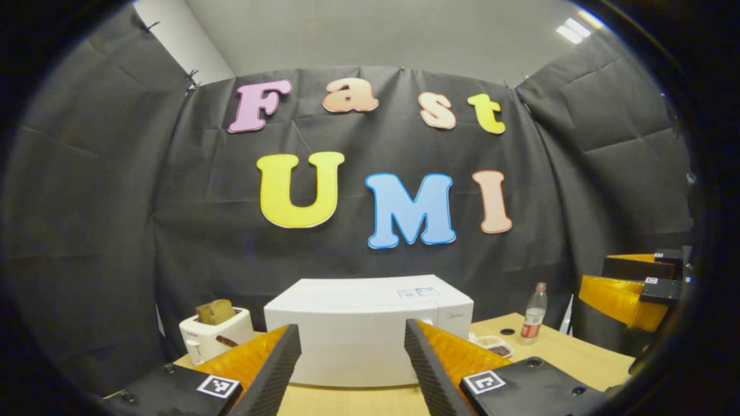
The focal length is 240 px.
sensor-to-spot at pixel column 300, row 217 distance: 865 mm
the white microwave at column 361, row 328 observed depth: 402 mm
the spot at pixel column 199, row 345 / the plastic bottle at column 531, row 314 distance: 903 mm
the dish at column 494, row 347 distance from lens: 526 mm
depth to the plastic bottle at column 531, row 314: 503 mm
